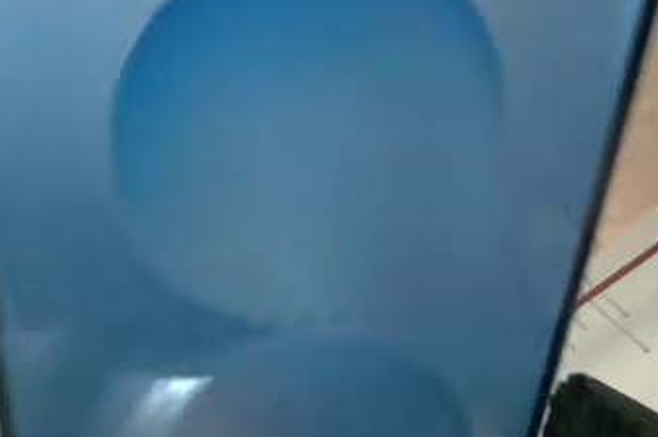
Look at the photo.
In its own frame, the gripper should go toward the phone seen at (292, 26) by 0.006 m to the right and 0.057 m up.
